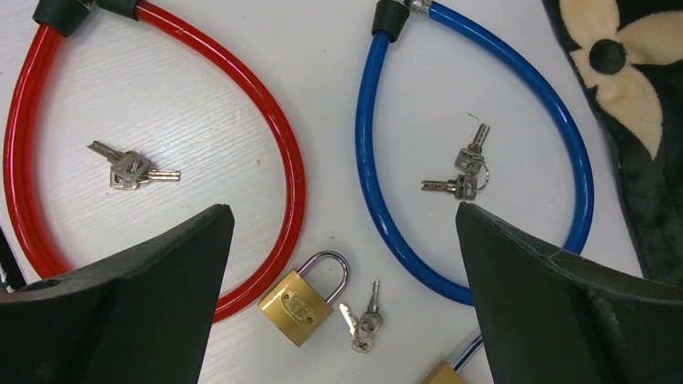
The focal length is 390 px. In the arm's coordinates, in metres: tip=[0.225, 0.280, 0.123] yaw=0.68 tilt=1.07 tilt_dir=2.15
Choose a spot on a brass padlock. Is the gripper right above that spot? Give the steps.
Brass padlock: at (292, 306)
Spot straight below the gripper: (315, 222)
Gap right in the picture ~ -0.014 m
Gap up in the picture ~ -0.051 m
Picture right, in the arm's axes = (cos(yaw), sin(yaw)) = (cos(0.68), sin(0.68)) = (0.778, 0.629)
Picture up, in the arm's axes = (-sin(yaw), cos(yaw)) = (-0.629, 0.778)
Move = gap right * picture right + gap up * picture up = -0.014 * (0.778, 0.629) + (-0.051) * (-0.629, 0.778) = (0.021, -0.048) m
New position = tip + move = (0.225, 0.280) + (0.021, -0.048) = (0.246, 0.232) m
Length of the move = sqrt(0.021**2 + (-0.048)**2) = 0.052 m
Lined up (within 0.02 m)? 0.052 >= 0.02, so no
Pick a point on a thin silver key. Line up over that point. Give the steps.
Thin silver key: at (461, 186)
Spot straight below the gripper: (315, 222)
Gap right in the picture ~ 0.103 m
Gap up in the picture ~ 0.026 m
Picture right, in the arm's axes = (cos(yaw), sin(yaw)) = (cos(0.68), sin(0.68)) = (0.778, 0.629)
Picture up, in the arm's axes = (-sin(yaw), cos(yaw)) = (-0.629, 0.778)
Move = gap right * picture right + gap up * picture up = 0.103 * (0.778, 0.629) + 0.026 * (-0.629, 0.778) = (0.064, 0.085) m
New position = tip + move = (0.225, 0.280) + (0.064, 0.085) = (0.289, 0.365) m
Length of the move = sqrt(0.064**2 + 0.085**2) = 0.106 m
Lined up already (within 0.02 m)? 0.106 >= 0.02, so no
